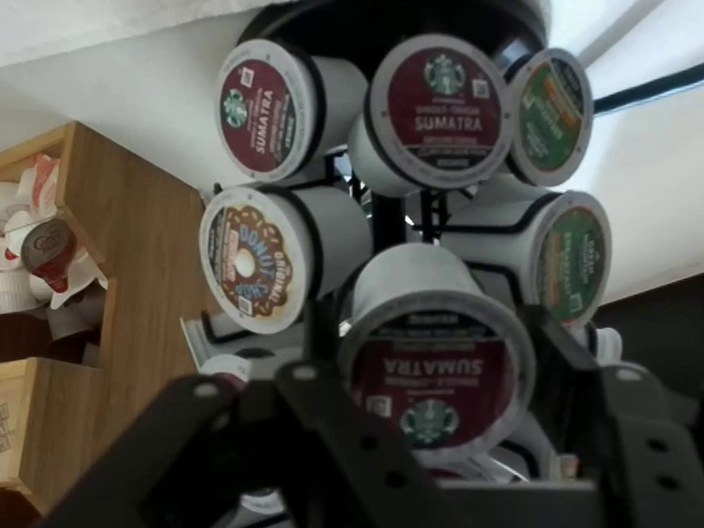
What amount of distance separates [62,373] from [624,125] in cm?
31.9

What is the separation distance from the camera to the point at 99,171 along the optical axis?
1.133 ft

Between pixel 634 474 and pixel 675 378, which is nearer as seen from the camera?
pixel 634 474

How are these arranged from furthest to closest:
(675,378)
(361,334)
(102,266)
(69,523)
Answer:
(675,378) → (102,266) → (361,334) → (69,523)

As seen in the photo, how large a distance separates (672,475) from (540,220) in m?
0.130

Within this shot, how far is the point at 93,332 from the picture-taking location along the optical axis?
1.494 ft

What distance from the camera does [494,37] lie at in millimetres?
258

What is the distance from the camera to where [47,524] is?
81 mm

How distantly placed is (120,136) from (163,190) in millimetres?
47

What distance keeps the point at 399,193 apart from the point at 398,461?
139 mm

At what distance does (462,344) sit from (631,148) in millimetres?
271

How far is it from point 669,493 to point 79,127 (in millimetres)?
330

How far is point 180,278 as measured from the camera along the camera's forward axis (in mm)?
394

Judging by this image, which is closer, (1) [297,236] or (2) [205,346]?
(1) [297,236]

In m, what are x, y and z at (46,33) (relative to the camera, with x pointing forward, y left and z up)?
(0.261, 0.129, 0.098)

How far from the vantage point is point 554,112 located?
239 mm

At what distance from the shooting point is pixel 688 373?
61.9cm

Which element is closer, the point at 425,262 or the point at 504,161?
the point at 425,262

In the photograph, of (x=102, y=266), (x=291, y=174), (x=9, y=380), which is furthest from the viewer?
(x=102, y=266)

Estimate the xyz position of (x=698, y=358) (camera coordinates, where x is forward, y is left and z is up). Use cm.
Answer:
(61.8, -32.3, -8.9)

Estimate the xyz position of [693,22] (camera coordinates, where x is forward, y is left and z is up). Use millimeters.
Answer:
(276, -141, 100)

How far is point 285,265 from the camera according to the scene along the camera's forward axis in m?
0.200

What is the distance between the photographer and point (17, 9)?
0.248 meters
